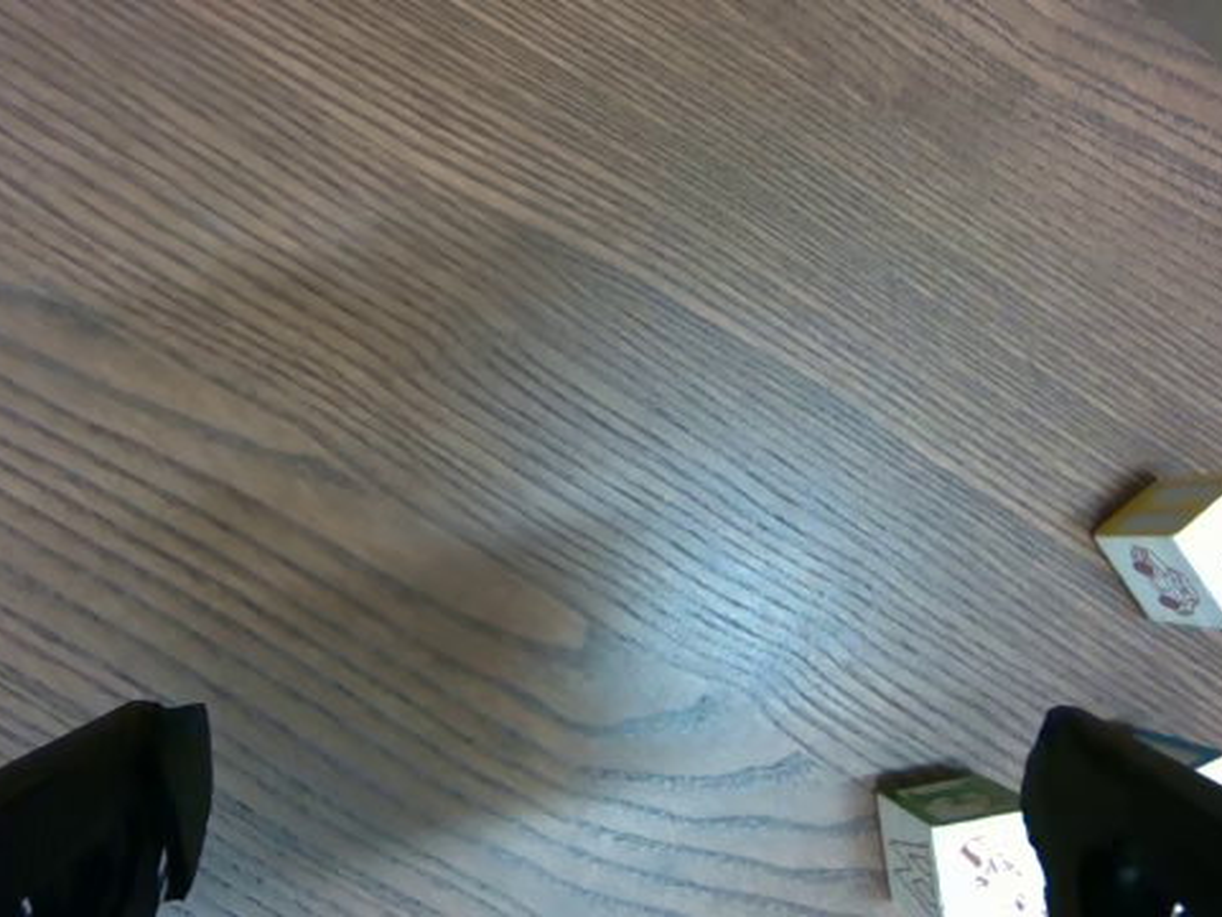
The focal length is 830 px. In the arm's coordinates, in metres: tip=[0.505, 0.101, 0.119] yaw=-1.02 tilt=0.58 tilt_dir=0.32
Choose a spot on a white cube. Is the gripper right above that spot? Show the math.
White cube: at (1200, 546)
Spot straight below the gripper: (511, 640)
Offset right in the image ≈ 0.176 m
Offset up in the image ≈ 0.027 m
Image right, in the arm's axes = (cos(yaw), sin(yaw)) = (cos(-1.02), sin(-1.02)) = (0.523, -0.852)
Image up, in the arm's axes = (-sin(yaw), cos(yaw)) = (0.852, 0.523)
Move = offset right × image right + offset up × image up = 0.176 × (0.523, -0.852) + 0.027 × (0.852, 0.523) = (0.115, -0.136) m
New position = tip + move = (0.505, 0.101) + (0.115, -0.136) = (0.620, -0.035) m
Length of the move = √(0.115² + (-0.136)²) = 0.178 m
Lined up (within 0.02 m)? 0.178 ≥ 0.02, so no
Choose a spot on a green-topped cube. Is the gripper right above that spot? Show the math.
Green-topped cube: at (963, 841)
Spot straight below the gripper: (511, 640)
Offset right in the image ≈ 0.107 m
Offset up in the image ≈ -0.045 m
Image right, in the arm's axes = (cos(yaw), sin(yaw)) = (cos(-1.02), sin(-1.02)) = (0.523, -0.852)
Image up, in the arm's axes = (-sin(yaw), cos(yaw)) = (0.852, 0.523)
Move = offset right × image right + offset up × image up = 0.107 × (0.523, -0.852) + (-0.045) × (0.852, 0.523) = (0.018, -0.115) m
New position = tip + move = (0.505, 0.101) + (0.018, -0.115) = (0.523, -0.014) m
Length of the move = √(0.018² + (-0.115)²) = 0.116 m
Lined up (within 0.02 m)? 0.116 ≥ 0.02, so no
